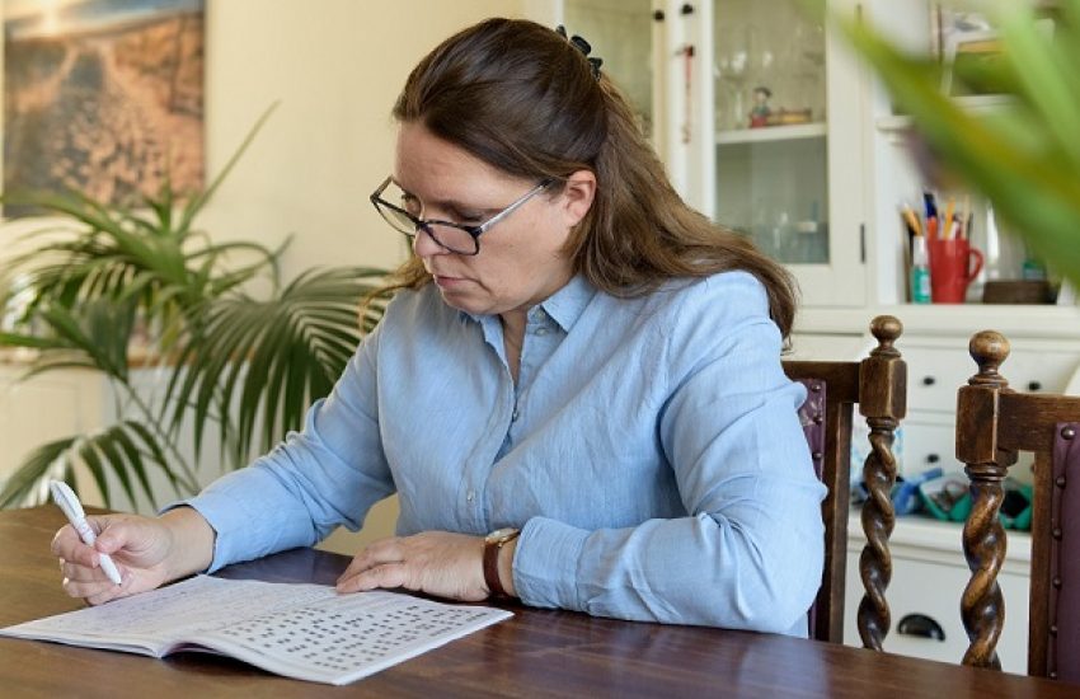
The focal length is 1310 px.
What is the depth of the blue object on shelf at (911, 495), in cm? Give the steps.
Opposite edges: (892, 490), (943, 475)
Physical size ≈ 9.8 cm
Size in pixels = √((943 - 892)² + (490 - 475)²) = 53 px
Depth = focal length × physical size / size in pixels = 1310 × 9.8 / 53 = 242.2 cm
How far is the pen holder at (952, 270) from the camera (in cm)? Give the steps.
Opposite edges: (955, 238), (955, 304)
Physical size ≈ 13.0 cm
Size in pixels = 304 - 238 = 66 px
Depth = focal length × physical size / size in pixels = 1310 × 13.0 / 66 = 258.0 cm
